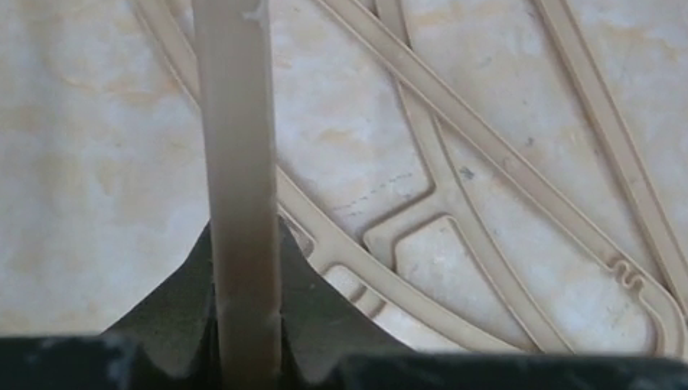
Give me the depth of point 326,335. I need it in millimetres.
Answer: 80 mm
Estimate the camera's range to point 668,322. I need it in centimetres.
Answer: 40.8 cm
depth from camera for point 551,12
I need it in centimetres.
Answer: 37.1 cm
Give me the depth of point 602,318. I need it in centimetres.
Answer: 40.4 cm
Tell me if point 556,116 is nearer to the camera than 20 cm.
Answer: nope
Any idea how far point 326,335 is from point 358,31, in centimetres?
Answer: 29.0 cm
